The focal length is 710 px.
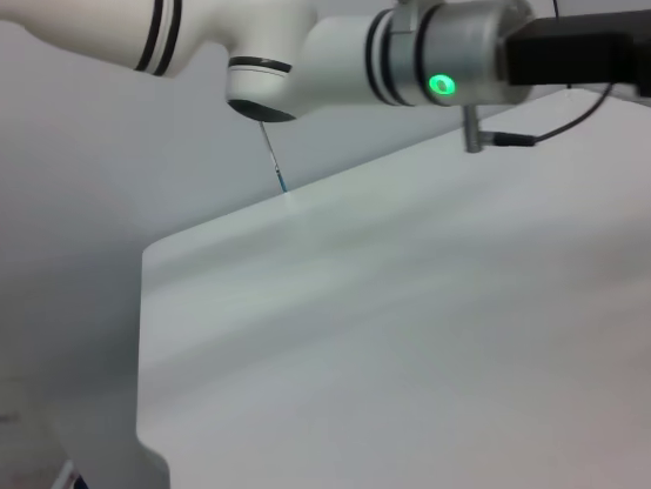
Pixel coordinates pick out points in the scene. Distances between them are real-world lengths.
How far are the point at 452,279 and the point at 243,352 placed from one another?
0.184 meters

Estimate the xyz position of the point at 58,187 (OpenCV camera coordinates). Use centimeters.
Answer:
(-31.0, -6.6, 83.2)

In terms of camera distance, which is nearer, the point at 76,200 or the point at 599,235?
the point at 599,235

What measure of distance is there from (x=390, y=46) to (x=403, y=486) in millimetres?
275

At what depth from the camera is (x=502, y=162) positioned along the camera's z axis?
0.778m

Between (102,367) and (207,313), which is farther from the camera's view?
(102,367)

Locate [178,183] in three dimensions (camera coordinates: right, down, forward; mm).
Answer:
(-180, -74, 867)

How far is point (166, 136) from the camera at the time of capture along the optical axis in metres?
0.842

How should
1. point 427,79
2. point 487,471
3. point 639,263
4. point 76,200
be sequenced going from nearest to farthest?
point 487,471 < point 427,79 < point 639,263 < point 76,200

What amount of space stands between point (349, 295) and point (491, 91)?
23.9cm

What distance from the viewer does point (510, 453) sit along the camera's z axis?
406mm

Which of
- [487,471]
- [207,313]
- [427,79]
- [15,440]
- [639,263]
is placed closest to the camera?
[487,471]

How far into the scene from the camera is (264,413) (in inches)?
20.00

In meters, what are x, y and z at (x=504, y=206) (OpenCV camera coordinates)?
(0.172, -0.037, 0.683)

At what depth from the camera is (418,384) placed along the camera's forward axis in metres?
0.484

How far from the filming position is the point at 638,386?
42.3cm

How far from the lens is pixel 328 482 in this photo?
0.429m

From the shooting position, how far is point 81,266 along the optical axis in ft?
2.869

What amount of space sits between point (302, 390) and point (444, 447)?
12.8 centimetres

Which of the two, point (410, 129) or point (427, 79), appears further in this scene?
point (410, 129)

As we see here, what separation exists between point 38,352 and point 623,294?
70.5 cm

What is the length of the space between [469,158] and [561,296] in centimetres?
32.5

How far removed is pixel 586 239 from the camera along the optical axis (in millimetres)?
586
